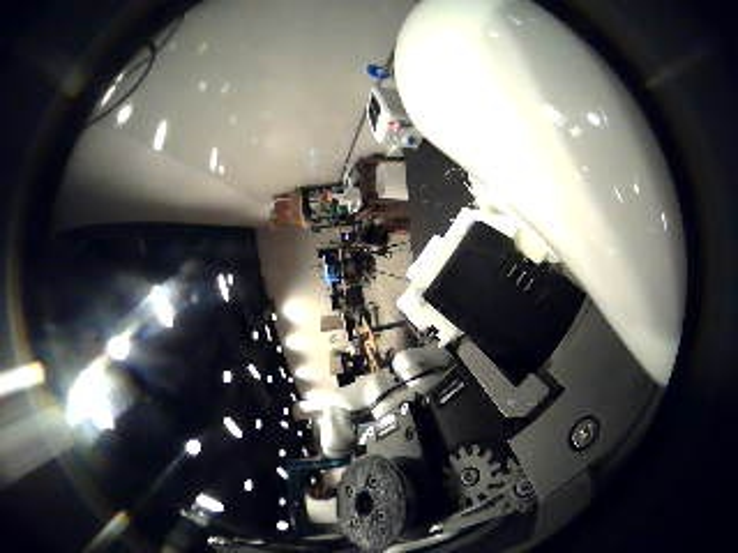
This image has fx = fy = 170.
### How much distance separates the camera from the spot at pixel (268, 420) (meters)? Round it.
Estimated at 3.78 meters.

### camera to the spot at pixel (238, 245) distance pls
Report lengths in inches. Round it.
182 inches.

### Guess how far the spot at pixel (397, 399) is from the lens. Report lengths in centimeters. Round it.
Somewhere near 37 centimeters.

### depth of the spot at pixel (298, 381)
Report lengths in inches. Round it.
Maybe 242 inches.

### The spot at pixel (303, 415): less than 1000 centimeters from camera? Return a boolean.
True

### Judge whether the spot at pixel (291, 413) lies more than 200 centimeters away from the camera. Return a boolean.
True

